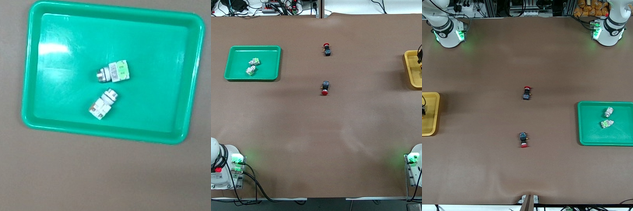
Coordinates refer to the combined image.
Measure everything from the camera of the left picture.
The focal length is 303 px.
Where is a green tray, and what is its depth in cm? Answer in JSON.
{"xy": [56, 108], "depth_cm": 63.5}
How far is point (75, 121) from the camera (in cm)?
63.7
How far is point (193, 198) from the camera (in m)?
0.650
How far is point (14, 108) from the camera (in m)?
0.641
